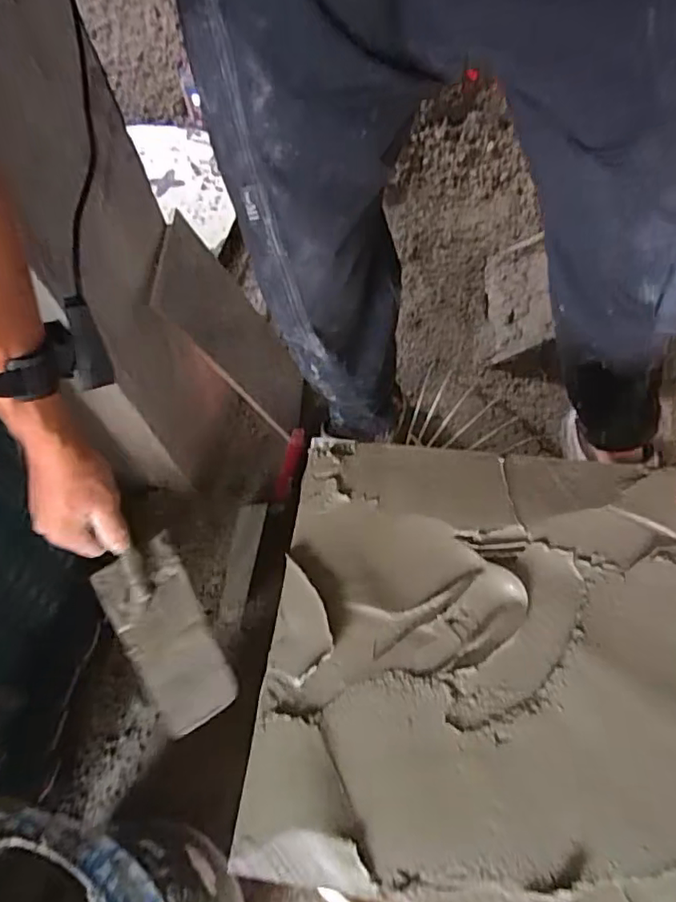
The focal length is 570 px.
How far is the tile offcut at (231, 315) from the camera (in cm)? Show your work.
Endpoints: (159, 251), (300, 423)
Actual span ≈ 34.6 cm
Span in pixels = sqrt((300 - 159)^2 + (423 - 251)^2) = 222 px
Depth = focal length * actual span / span in pixels = 570 * 34.6 / 222 = 88.8 cm
